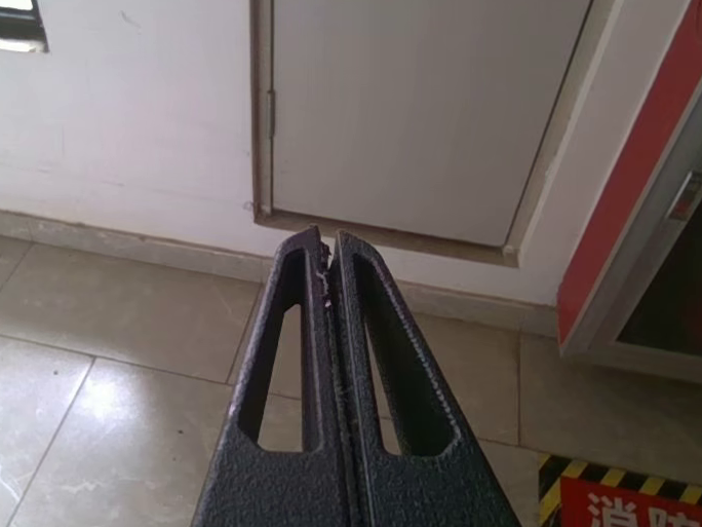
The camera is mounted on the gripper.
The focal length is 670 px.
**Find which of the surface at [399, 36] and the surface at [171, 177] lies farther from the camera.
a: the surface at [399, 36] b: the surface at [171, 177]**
b

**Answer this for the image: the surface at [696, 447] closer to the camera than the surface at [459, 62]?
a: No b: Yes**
a

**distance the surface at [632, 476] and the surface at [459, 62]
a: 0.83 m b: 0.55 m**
a

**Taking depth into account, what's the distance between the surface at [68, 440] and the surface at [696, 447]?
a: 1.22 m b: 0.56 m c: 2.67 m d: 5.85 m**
a

